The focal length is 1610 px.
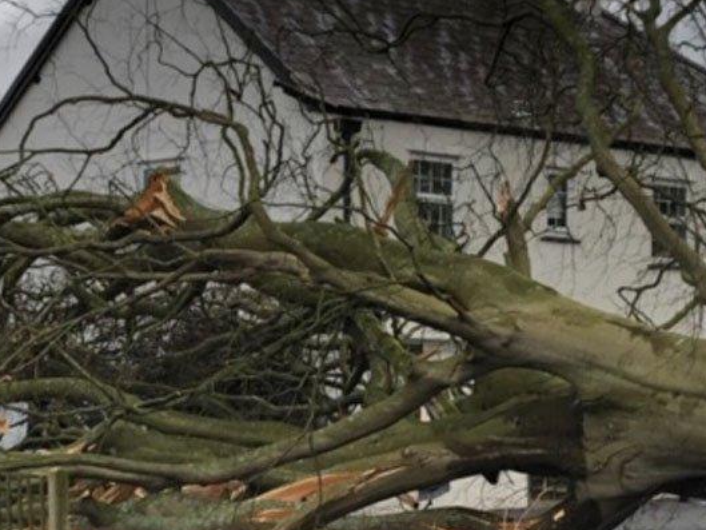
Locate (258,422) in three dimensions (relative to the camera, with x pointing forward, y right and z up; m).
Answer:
(13.87, -0.82, -1.36)

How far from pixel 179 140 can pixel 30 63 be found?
4.76m

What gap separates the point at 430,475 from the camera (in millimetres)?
12488

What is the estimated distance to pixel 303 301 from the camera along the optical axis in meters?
13.3

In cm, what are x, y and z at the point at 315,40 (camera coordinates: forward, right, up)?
(2283, -53, 318)

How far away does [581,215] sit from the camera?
24.6 metres

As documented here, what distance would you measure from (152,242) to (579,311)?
134 inches

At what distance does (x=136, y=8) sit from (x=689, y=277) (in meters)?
11.2

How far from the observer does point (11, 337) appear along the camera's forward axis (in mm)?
13371

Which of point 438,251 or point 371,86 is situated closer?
point 438,251

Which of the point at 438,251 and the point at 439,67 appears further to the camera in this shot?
the point at 439,67

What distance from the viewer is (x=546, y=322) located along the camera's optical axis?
1206cm

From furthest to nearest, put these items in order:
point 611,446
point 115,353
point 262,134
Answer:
point 262,134, point 115,353, point 611,446

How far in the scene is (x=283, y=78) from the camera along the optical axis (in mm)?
20753

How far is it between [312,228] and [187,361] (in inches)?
82.8

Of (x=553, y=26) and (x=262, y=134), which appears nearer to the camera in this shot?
(x=553, y=26)

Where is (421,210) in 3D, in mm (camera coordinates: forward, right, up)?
(17885, 754, 607)

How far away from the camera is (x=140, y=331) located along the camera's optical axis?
14.2m

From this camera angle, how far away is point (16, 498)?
11523 millimetres

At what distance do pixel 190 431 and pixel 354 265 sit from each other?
1.97 metres

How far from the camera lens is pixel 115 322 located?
14430mm

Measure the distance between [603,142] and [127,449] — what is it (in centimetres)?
479

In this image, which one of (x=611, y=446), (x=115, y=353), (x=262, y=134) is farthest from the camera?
(x=262, y=134)
